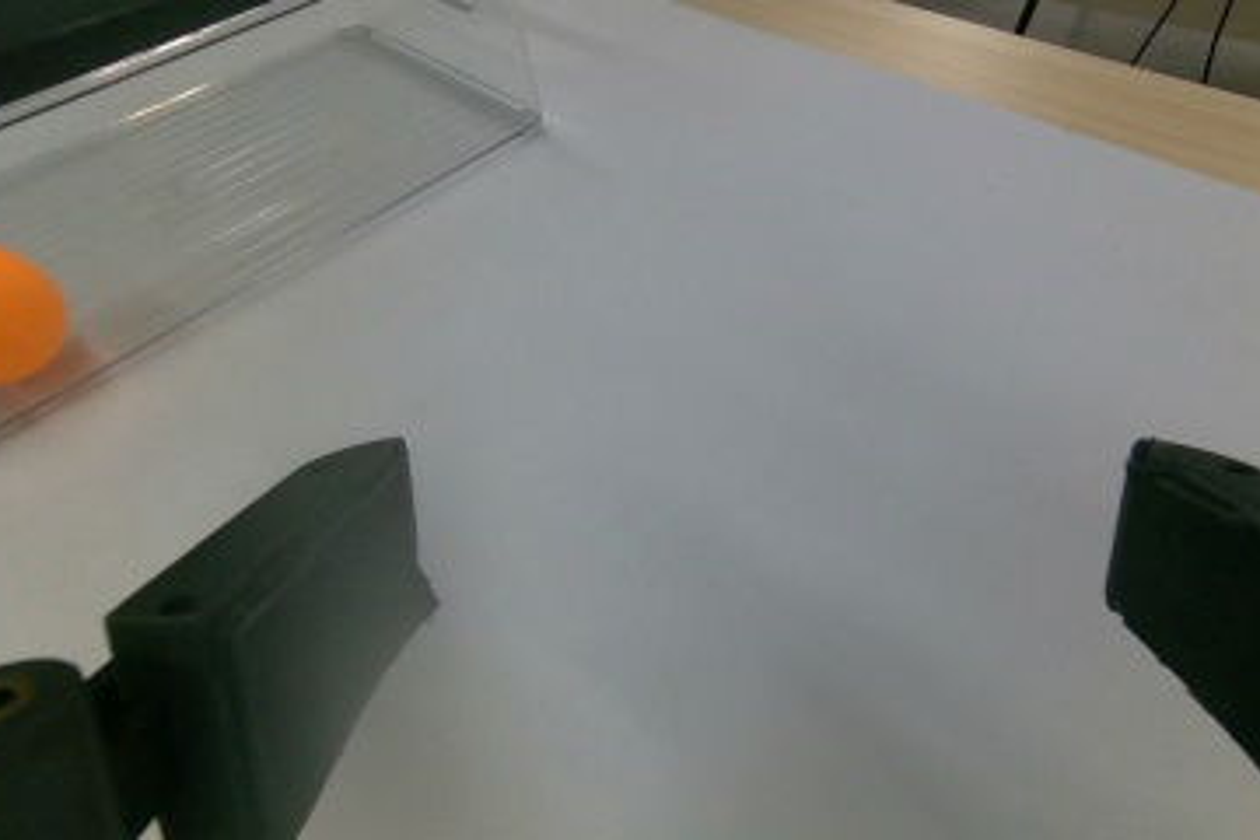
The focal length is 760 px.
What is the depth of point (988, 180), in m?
0.258
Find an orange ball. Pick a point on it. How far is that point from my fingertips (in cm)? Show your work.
Where the fingertips would meet: at (751, 463), depth ≈ 11.2 cm
Orange ball: at (8, 309), depth ≈ 20.8 cm
Forward = object depth − fingertip depth = 20.8 − 11.2 = 9.6 cm
Right of the fingertips ≈ -19.7 cm
Down from the fingertips ≈ -3.6 cm
Total distance = √(forward² + right² + down²) = √(9.6² + (-19.7)² + (-3.6)²) = 22.2 cm
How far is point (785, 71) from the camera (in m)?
0.316
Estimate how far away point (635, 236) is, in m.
0.256
